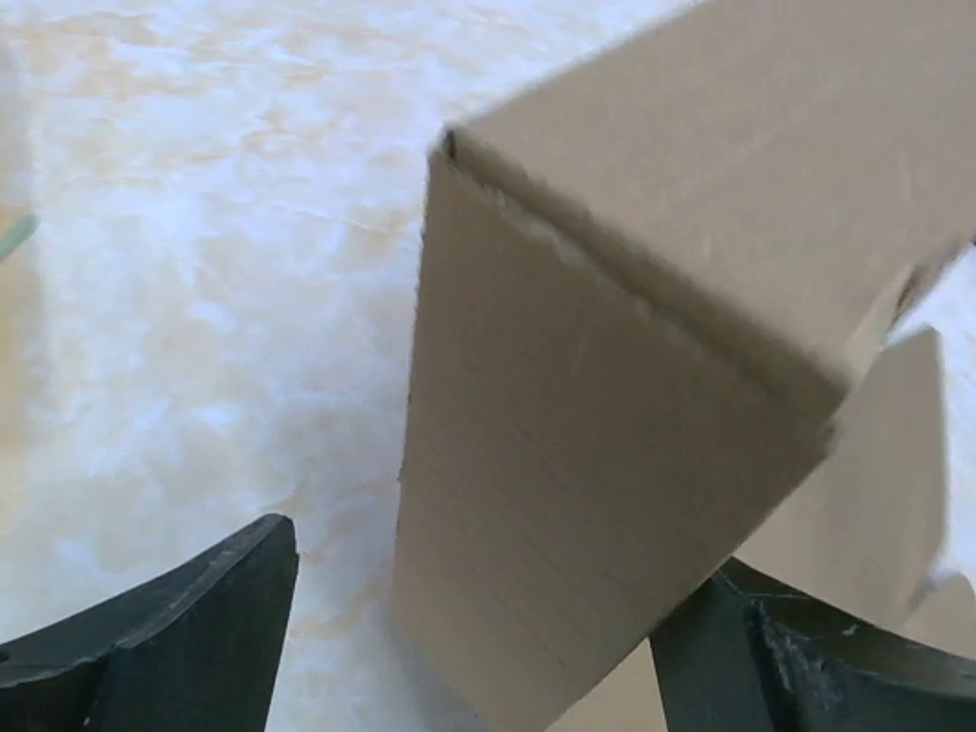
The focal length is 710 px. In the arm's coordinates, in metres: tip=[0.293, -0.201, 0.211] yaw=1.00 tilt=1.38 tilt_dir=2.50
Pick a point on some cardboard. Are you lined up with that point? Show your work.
Cardboard: pixel (681, 237)
Where the gripper would land if it went straight down: (463, 529)
Offset right in the image ~ -0.001 m
Offset up in the image ~ 0.004 m
Image right, in the arm's axes = (cos(yaw), sin(yaw)) = (cos(1.00), sin(1.00)) = (0.540, 0.841)
Image up, in the arm's axes = (-sin(yaw), cos(yaw)) = (-0.841, 0.540)
Move = offset right * image right + offset up * image up = -0.001 * (0.540, 0.841) + 0.004 * (-0.841, 0.540) = (-0.004, 0.001) m
New position = tip + move = (0.293, -0.201) + (-0.004, 0.001) = (0.289, -0.200) m
Distance to move = sqrt((-0.004)**2 + 0.001**2) = 0.004 m
Lined up (within 0.02 m)? 0.004 < 0.02, so yes
